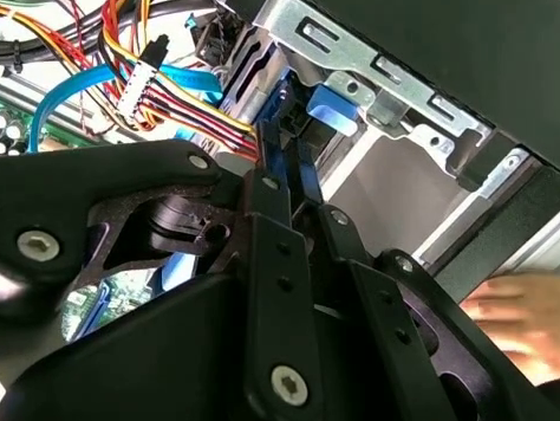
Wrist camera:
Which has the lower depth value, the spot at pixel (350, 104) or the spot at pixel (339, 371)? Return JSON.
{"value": "spot at pixel (339, 371)"}
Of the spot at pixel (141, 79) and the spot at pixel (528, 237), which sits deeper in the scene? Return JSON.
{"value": "spot at pixel (528, 237)"}
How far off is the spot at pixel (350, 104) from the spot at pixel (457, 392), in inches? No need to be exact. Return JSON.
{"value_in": 4}
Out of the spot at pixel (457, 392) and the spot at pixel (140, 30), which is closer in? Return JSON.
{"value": "spot at pixel (457, 392)"}
